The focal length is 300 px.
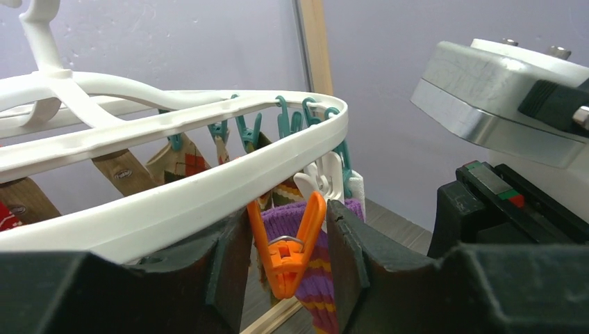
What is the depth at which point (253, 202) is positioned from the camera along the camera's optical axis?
12.3 centimetres

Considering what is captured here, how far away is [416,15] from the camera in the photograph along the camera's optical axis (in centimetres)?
49.9

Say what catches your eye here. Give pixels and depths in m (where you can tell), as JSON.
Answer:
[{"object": "hanger", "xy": [173, 198]}, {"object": "orange peg", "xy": [286, 258], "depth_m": 0.130}, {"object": "purple striped sock", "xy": [315, 282], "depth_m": 0.225}]

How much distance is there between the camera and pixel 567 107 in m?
0.072

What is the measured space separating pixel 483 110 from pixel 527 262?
0.059 meters

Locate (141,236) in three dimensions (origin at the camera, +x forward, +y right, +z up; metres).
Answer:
(0.086, -0.044, -0.020)

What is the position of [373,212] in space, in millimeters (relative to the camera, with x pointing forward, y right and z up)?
(717, 189, -104)

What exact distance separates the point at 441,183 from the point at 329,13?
1.406 feet

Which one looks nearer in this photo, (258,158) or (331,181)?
(258,158)

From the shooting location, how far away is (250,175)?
0.120 m

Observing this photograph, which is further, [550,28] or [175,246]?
[550,28]

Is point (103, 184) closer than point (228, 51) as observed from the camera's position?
Yes

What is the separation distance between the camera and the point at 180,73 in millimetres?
578

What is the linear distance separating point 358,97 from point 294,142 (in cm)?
57.7

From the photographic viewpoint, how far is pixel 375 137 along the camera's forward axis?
69.4 centimetres

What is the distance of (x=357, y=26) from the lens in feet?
1.977

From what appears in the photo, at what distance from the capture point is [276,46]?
2.239ft

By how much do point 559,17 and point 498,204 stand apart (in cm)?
40.2
